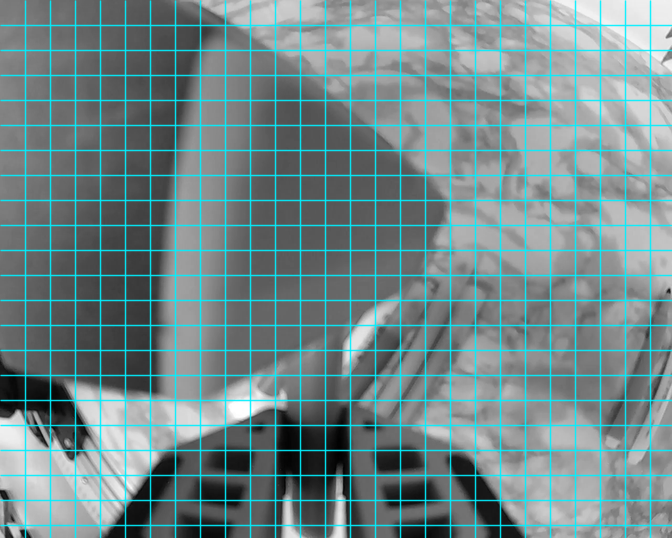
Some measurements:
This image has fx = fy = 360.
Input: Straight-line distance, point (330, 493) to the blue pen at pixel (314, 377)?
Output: About 42 mm
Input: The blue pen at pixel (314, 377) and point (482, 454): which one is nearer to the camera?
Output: The blue pen at pixel (314, 377)
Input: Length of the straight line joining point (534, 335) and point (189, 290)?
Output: About 225 mm
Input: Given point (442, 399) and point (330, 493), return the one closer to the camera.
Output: Point (330, 493)
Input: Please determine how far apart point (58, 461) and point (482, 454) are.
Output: About 492 mm
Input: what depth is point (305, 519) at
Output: About 83 mm
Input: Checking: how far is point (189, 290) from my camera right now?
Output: About 30 mm
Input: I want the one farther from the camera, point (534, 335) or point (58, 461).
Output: Point (58, 461)
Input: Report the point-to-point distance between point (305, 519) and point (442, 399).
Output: About 143 mm
